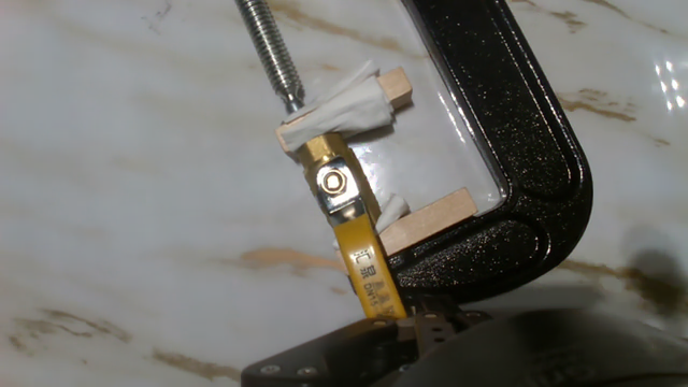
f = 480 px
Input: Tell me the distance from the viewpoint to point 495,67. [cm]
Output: 25.7cm or so.
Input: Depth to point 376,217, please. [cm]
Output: 22.7cm.
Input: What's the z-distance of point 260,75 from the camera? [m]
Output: 0.288m, roughly.
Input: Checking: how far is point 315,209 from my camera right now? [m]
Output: The camera is 0.280m from point 315,209.
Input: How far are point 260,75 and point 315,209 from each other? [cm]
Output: The distance is about 8.6cm.
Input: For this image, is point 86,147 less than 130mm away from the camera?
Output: No
